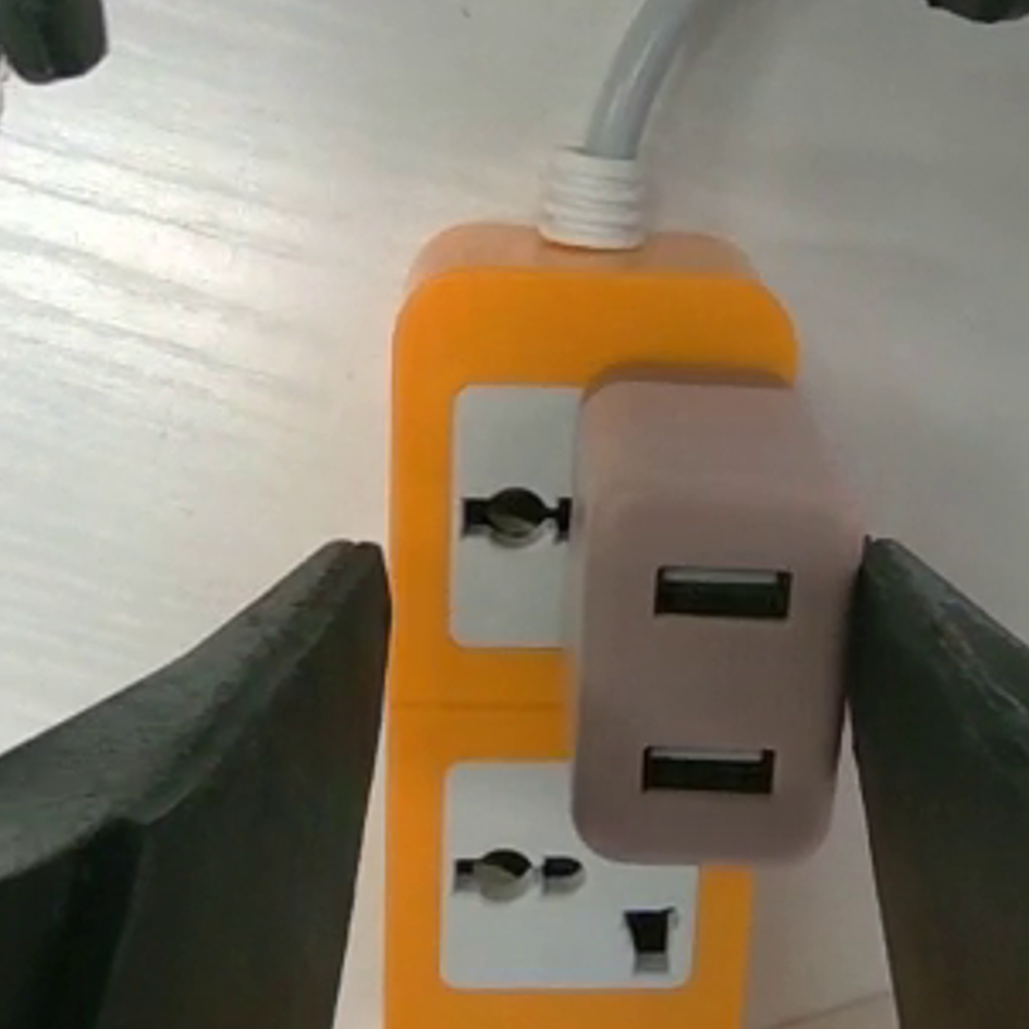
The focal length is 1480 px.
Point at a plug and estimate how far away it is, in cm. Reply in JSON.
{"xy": [717, 529], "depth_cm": 13.3}
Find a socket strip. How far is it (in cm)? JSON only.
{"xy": [563, 955], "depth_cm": 19.5}
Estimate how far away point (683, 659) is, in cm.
13.6
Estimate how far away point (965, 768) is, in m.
0.094
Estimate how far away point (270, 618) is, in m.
0.118
